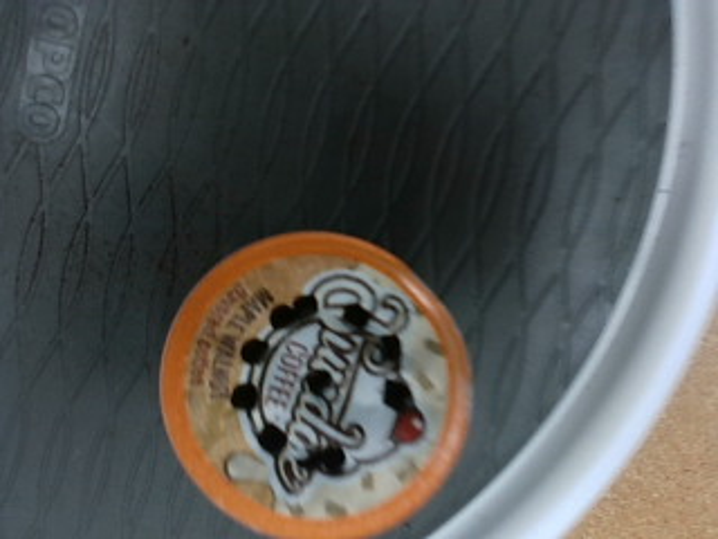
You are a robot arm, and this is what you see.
**Question:** the depth at the point at (519, 218)?
**Answer:** 153 millimetres

**Question:** the depth at the point at (604, 351)?
**Answer:** 154 millimetres

**Question:** the depth at the point at (355, 266)?
**Answer:** 110 millimetres

